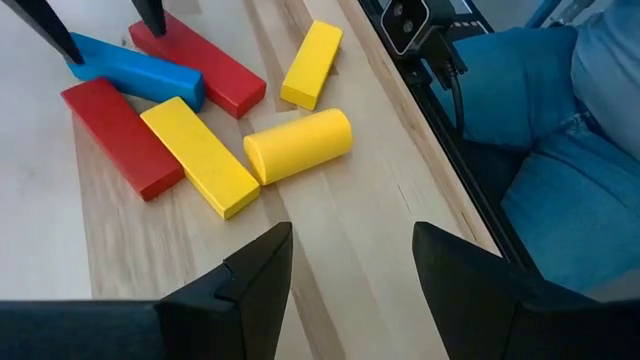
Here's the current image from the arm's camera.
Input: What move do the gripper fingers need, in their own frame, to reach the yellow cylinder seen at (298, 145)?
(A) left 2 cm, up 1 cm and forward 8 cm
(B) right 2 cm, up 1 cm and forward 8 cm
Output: A
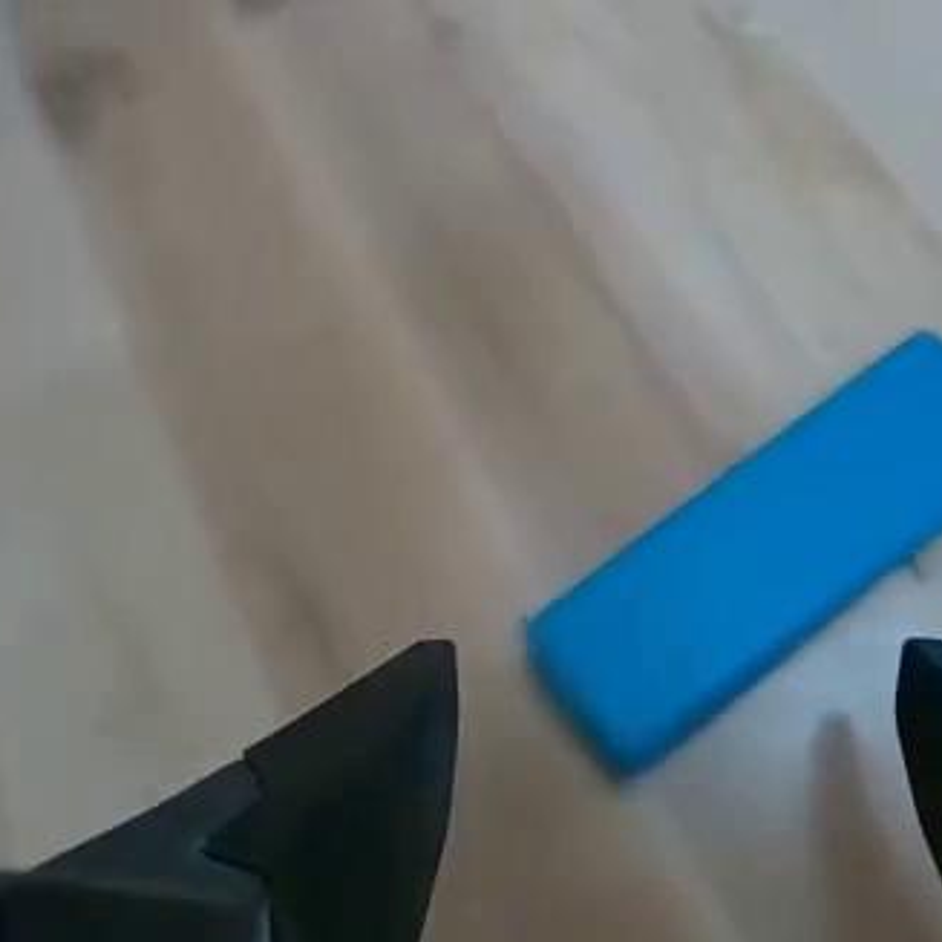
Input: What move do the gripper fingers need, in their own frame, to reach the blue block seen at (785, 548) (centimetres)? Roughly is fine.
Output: right 2 cm, up 1 cm and forward 2 cm
